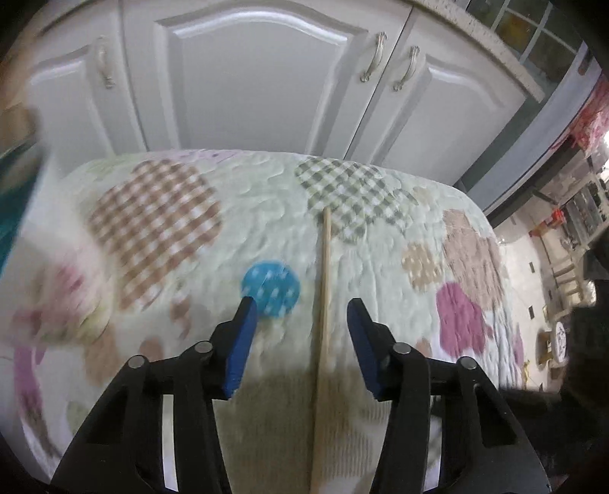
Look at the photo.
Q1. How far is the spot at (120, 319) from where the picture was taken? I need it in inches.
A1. 5.0 inches

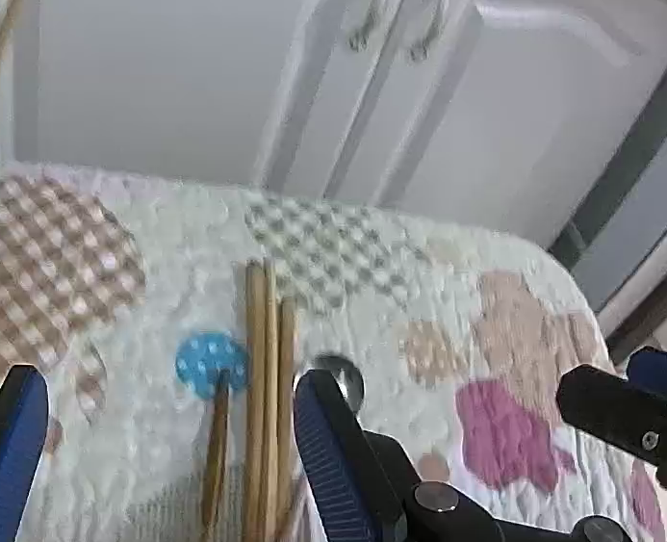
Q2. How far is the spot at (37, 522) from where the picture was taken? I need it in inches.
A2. 8.5 inches

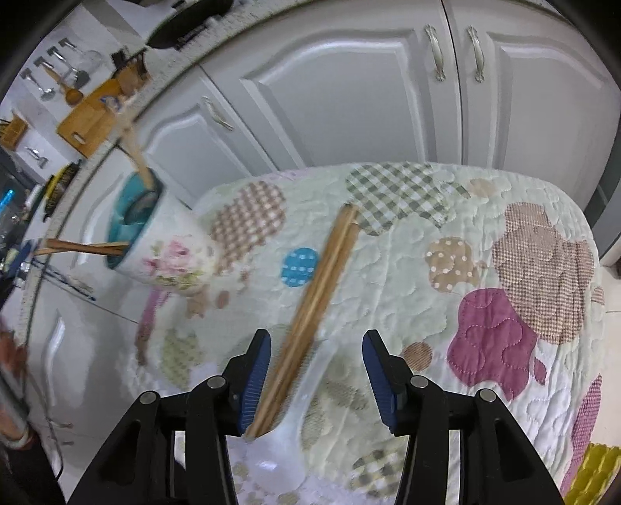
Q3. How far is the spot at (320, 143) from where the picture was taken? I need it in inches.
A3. 18.2 inches

